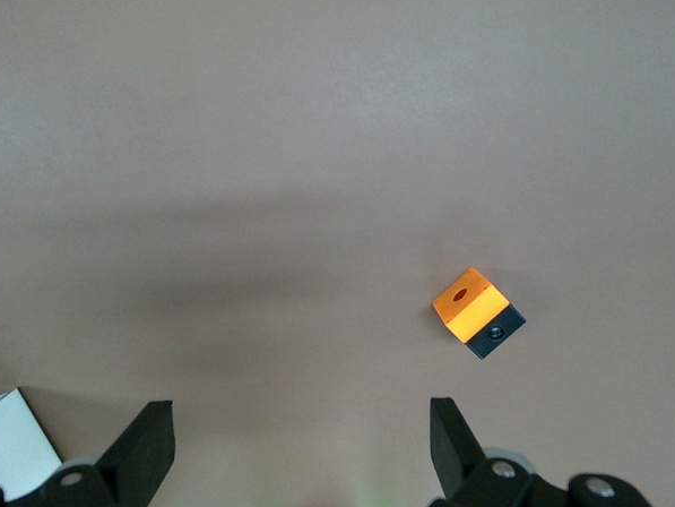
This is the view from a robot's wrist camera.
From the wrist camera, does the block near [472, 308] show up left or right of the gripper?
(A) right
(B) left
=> A
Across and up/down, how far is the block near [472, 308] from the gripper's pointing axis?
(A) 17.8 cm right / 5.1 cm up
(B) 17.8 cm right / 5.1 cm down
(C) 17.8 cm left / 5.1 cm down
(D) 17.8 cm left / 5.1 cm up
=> B
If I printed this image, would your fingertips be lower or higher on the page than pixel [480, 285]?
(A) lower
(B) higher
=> A
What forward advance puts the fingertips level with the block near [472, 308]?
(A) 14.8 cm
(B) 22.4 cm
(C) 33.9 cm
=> C
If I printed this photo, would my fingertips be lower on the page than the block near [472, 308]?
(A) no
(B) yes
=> B
